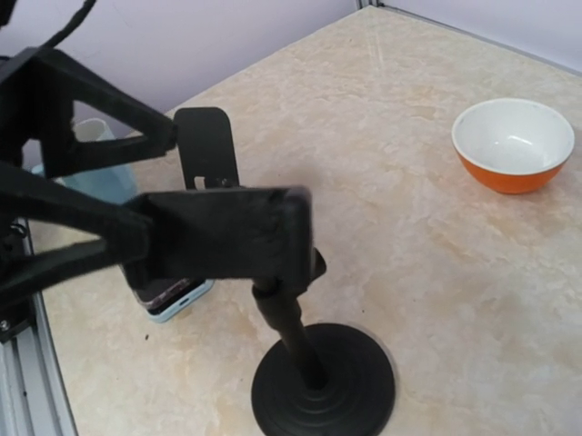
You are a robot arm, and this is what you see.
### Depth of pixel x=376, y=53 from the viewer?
69.0 cm

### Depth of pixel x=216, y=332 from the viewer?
41.5 cm

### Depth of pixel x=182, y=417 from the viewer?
36.4 cm

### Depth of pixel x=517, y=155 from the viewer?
44.3 cm

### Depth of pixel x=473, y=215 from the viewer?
43.0 cm

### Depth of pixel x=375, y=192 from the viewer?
48.6 cm

